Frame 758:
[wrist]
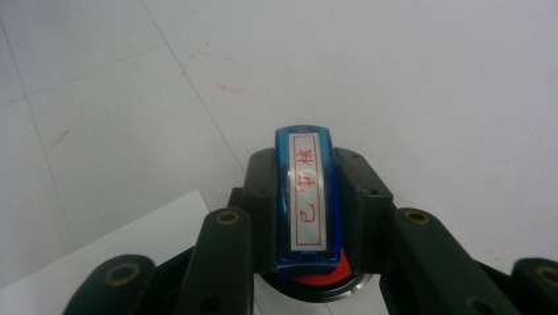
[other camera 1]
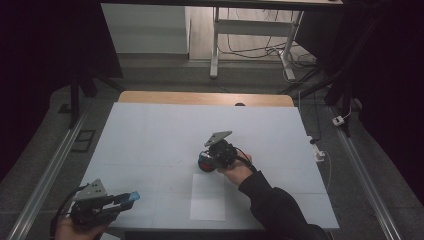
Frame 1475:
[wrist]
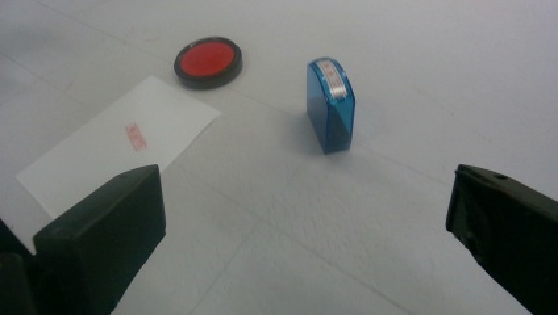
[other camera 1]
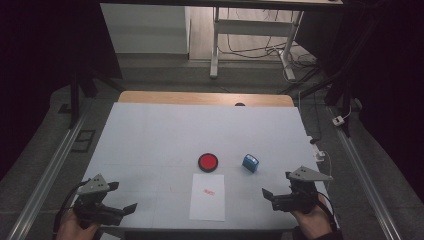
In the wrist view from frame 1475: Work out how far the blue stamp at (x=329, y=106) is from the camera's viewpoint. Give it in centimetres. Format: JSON {"value_cm": 18.5}
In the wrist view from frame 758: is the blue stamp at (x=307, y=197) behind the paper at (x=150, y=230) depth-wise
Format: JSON {"value": false}
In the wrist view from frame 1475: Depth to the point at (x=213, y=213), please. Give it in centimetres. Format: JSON {"value_cm": 20.5}
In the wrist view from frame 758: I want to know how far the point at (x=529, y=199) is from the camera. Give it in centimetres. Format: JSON {"value_cm": 16.0}
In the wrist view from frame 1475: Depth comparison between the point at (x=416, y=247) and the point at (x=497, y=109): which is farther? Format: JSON {"value": "point at (x=497, y=109)"}
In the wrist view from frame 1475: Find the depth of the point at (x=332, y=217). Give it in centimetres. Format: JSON {"value_cm": 19.6}
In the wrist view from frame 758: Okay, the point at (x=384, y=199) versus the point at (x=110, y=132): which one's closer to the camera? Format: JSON {"value": "point at (x=384, y=199)"}
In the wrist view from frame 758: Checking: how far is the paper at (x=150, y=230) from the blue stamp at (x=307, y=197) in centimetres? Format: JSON {"value_cm": 9.9}
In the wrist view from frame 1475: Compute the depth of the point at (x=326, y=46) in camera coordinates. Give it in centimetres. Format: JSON {"value_cm": 30.2}
